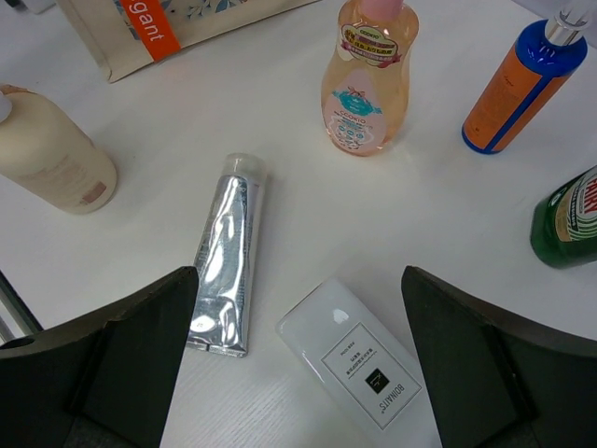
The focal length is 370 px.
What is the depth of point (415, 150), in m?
0.42
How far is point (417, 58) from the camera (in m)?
0.47
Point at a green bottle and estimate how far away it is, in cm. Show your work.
Location: (564, 218)
Edge pixels: (563, 185), (563, 267)
Apparent span = 267 − 185 = 82 px
Actual span ≈ 8.2 cm
Distance from the camera = focal length × actual span ÷ apparent span = 370 × 8.2 ÷ 82 = 37.0 cm
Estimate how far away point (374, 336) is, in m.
0.31
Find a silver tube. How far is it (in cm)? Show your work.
Location: (225, 260)
Edge pixels: (215, 352), (237, 154)
Apparent span = √((237 − 215)² + (352 − 154)²) = 199 px
Actual span ≈ 19.8 cm
Distance from the camera = focal length × actual span ÷ apparent span = 370 × 19.8 ÷ 199 = 36.8 cm
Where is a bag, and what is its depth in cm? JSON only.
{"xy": [127, 35], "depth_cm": 43.3}
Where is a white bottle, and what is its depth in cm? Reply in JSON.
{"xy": [48, 156], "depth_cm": 31.5}
